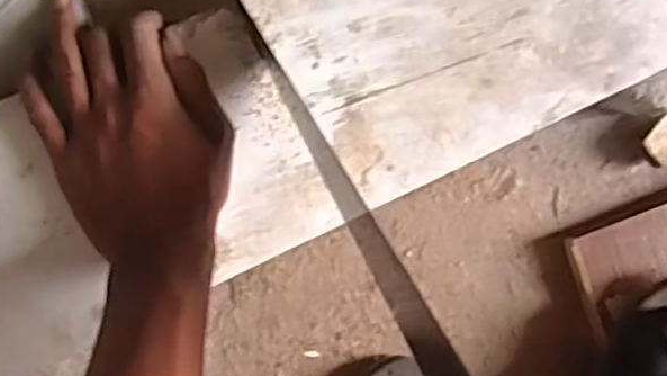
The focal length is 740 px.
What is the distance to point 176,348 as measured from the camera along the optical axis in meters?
0.319

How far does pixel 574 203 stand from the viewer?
57.5 centimetres

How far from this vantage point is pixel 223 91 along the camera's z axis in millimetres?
419

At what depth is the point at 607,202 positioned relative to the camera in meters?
0.582

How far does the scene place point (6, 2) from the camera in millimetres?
394

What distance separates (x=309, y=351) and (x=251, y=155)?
0.595ft

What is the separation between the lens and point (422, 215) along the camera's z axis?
1.802 feet

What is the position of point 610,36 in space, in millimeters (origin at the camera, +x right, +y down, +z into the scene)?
(171, -95, 469)

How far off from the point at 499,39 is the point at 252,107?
157 millimetres

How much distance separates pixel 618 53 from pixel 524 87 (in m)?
0.064

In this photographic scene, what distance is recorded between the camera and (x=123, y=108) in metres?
0.375

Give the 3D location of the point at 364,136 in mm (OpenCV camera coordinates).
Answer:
(18, -31, 442)

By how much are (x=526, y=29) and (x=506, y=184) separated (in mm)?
141

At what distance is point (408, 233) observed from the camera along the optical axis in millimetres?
549

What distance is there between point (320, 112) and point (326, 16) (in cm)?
5.6

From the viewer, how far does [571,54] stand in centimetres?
46.3

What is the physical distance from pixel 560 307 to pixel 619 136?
135mm

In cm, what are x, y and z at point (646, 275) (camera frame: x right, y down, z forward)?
(22.8, 6.2, 57.4)
